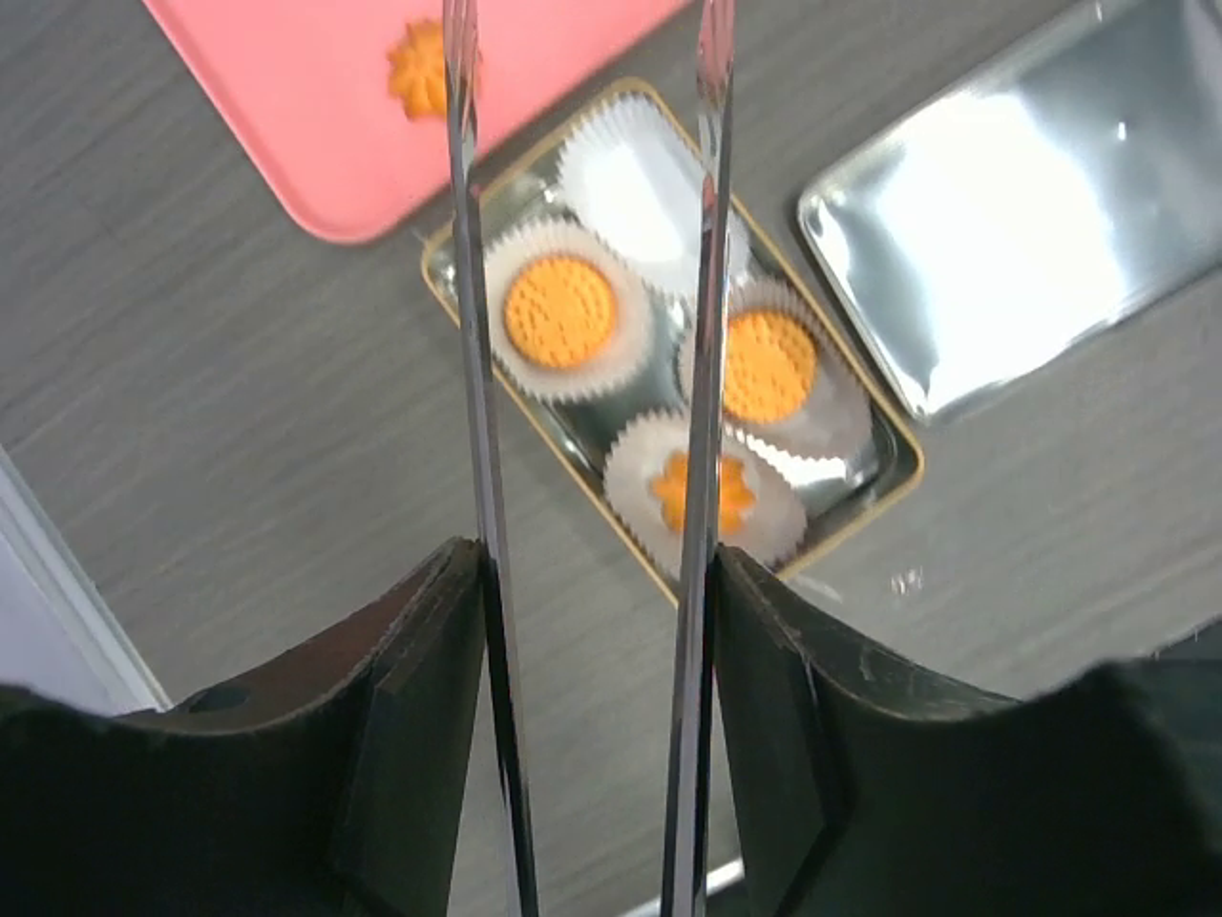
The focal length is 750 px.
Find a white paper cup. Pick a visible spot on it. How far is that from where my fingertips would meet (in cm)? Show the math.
Where the fingertips would meet: at (596, 554), depth ≈ 14.9 cm
White paper cup: at (613, 367), depth ≈ 33.2 cm
Forward = object depth - fingertip depth = 33.2 - 14.9 = 18.3 cm
Right of the fingertips ≈ 0.4 cm
Down from the fingertips ≈ -6.0 cm
Total distance = sqrt(forward^2 + right^2 + down^2) = sqrt(18.3^2 + 0.4^2 + (-6.0)^2) = 19.3 cm
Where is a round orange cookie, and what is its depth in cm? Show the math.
Position in the image: (562, 314)
Opposite edges: (519, 351), (599, 272)
Size in pixels = sqrt((599 - 519)^2 + (351 - 272)^2) = 112 px
True size ≈ 4.9 cm
Distance from the camera = focal length * true size / size in pixels = 750 * 4.9 / 112 = 32.8 cm
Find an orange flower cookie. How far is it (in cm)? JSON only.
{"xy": [669, 486], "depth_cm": 33.5}
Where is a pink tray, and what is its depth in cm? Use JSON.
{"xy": [291, 71], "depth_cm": 33.7}
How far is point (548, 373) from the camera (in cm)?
33.0
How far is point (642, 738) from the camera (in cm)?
36.3
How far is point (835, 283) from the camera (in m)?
0.322
